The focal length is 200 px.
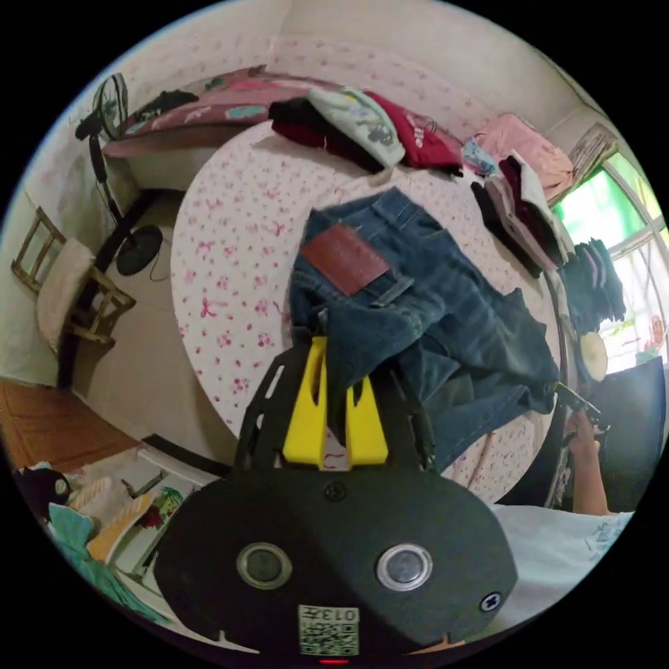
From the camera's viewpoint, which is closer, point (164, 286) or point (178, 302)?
point (178, 302)

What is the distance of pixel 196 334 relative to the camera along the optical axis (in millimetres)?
183

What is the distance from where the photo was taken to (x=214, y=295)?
197 millimetres

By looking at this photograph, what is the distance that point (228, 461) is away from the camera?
0.767 m

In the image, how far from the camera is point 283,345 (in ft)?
0.686

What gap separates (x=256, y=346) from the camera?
0.656 feet

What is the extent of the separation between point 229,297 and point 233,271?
1.35 inches

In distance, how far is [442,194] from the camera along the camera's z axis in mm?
402

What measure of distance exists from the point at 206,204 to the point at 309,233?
0.172m

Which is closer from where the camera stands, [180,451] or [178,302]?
[178,302]

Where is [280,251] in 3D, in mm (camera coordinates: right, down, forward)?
(-74, -112, 231)

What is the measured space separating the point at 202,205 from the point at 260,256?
14.7cm

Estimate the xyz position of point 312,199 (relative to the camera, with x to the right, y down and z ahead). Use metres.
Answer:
(-0.041, -0.224, 0.267)

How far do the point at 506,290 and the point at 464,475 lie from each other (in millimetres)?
446

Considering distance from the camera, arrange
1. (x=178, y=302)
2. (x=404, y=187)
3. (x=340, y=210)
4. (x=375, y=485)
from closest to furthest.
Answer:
(x=375, y=485) < (x=178, y=302) < (x=340, y=210) < (x=404, y=187)

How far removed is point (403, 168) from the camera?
0.376 metres

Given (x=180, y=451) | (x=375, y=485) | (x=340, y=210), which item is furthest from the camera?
(x=180, y=451)

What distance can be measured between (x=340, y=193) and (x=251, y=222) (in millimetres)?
165

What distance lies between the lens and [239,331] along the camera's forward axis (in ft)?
0.649

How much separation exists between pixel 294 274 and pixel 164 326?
1.047 metres

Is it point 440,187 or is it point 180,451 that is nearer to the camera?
point 440,187

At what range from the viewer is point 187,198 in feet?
0.683

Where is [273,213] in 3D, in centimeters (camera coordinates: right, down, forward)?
(-9.3, -18.2, 24.2)
